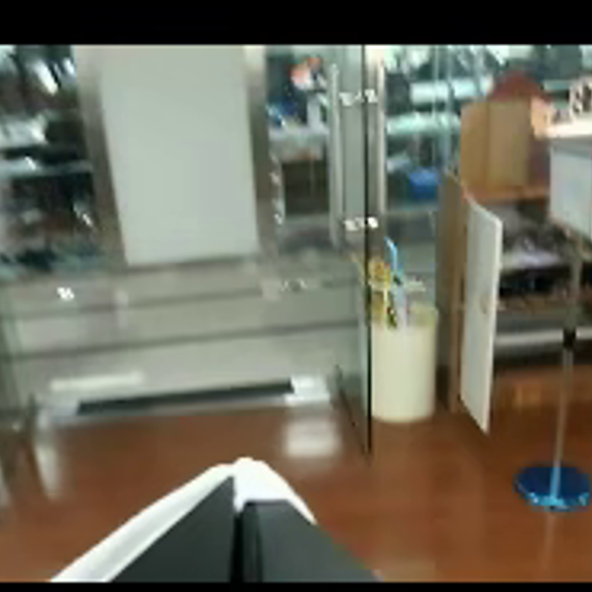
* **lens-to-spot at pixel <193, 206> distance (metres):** 2.5
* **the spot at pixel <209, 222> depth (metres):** 2.5
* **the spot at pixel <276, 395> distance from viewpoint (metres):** 2.7
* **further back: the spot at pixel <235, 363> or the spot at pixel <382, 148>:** spot at pixel <235, 363>
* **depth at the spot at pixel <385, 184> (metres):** 2.4
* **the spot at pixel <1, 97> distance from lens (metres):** 2.3
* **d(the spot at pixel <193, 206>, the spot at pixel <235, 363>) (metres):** 0.6
